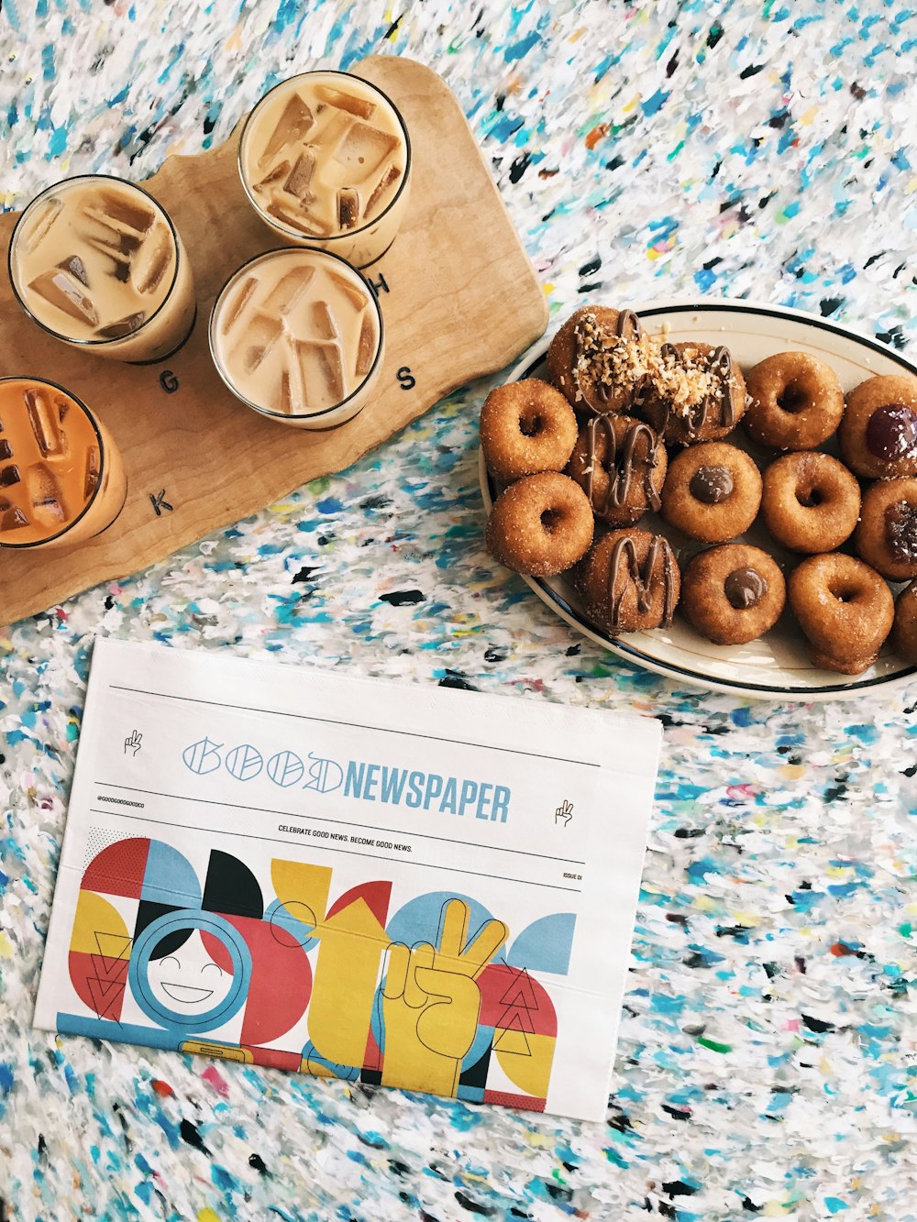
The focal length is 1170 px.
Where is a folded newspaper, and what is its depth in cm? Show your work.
Location: (348, 875)
Edges: (65, 836), (633, 924)
Size in pixels = √((633 − 65)² + (924 − 836)²) = 575 px
Actual size ≈ 29.0 cm
Depth = focal length × actual size ÷ size in pixels = 1170 × 29.0 ÷ 575 = 59.0 cm
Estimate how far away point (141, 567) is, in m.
0.58
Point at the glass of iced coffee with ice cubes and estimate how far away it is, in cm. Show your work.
Location: (329, 165)
Edges: (285, 82), (376, 258)
Size in pixels = √((376 − 285)² + (258 − 82)²) = 198 px
Actual size ≈ 9.0 cm
Depth = focal length × actual size ÷ size in pixels = 1170 × 9.0 ÷ 198 = 53.2 cm
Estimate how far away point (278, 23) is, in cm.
58.5
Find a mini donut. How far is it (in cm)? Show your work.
Location: (842, 611)
Edges: (822, 555), (862, 670)
Size in pixels = √((862 − 822)² + (670 − 555)²) = 122 px
Actual size ≈ 5.7 cm
Depth = focal length × actual size ÷ size in pixels = 1170 × 5.7 ÷ 122 = 54.7 cm
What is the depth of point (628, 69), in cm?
58.6
